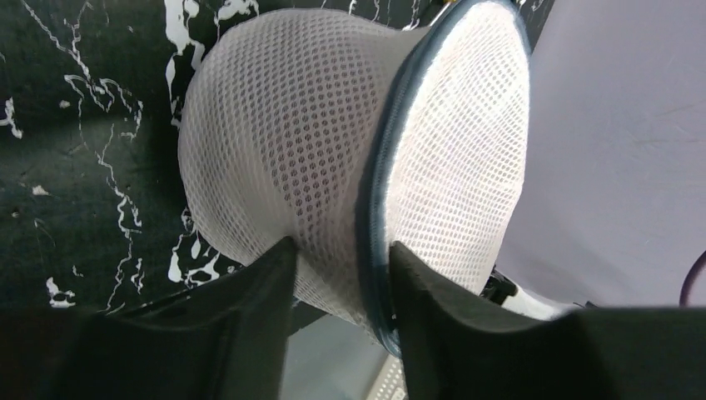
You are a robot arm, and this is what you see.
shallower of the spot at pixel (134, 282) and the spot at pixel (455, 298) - the spot at pixel (455, 298)
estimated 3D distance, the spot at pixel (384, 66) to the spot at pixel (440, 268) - 3.8 inches
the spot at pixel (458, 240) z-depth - 7.1 inches
